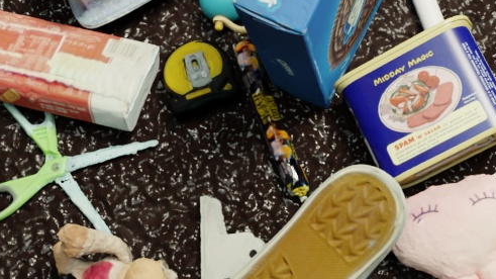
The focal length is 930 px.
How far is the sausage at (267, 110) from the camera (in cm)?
75.4
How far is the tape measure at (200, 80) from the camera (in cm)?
76.2
